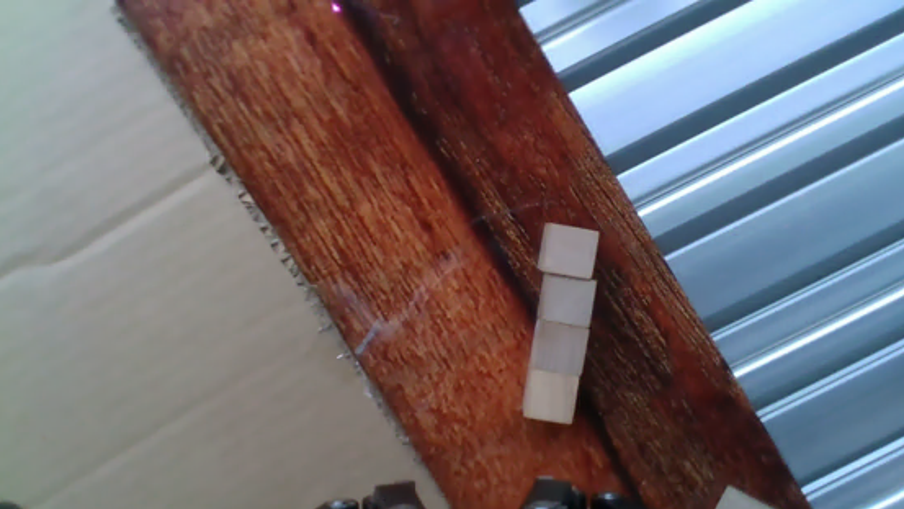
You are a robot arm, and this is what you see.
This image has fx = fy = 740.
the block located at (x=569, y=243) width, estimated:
2 centimeters
